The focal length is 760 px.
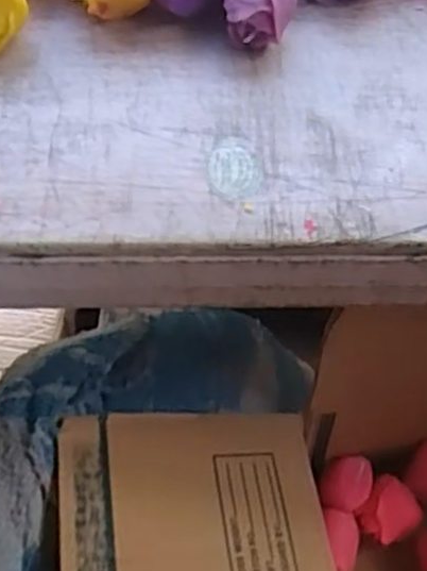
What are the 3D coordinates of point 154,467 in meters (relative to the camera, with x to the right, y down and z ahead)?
(-0.032, 0.100, 0.453)

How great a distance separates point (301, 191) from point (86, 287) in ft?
0.359

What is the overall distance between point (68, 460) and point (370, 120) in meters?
0.244

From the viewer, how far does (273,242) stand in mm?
346

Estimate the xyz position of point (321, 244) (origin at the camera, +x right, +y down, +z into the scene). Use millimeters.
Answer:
(49, -19, 347)

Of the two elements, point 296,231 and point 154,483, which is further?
point 154,483

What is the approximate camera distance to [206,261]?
1.150ft

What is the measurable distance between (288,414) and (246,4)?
0.256m

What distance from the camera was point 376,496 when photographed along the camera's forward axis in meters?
0.563

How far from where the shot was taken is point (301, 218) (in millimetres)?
352

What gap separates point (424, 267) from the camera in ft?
1.153

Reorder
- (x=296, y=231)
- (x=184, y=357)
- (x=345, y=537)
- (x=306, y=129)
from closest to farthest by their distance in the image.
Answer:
(x=296, y=231) → (x=306, y=129) → (x=184, y=357) → (x=345, y=537)

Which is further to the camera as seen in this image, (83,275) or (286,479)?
(286,479)

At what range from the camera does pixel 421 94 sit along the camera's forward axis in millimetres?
405

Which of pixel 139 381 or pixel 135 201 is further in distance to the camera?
pixel 139 381

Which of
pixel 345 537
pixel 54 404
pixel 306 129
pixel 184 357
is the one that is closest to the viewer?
pixel 306 129

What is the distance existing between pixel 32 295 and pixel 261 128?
137 mm

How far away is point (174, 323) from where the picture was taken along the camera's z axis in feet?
1.716

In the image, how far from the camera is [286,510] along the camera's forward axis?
0.466 metres

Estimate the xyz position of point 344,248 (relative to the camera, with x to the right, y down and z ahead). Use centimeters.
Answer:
(6.0, -1.7, 34.6)

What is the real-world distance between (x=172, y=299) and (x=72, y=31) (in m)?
0.170

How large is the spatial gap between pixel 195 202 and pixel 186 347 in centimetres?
16.9

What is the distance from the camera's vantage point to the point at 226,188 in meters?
0.361
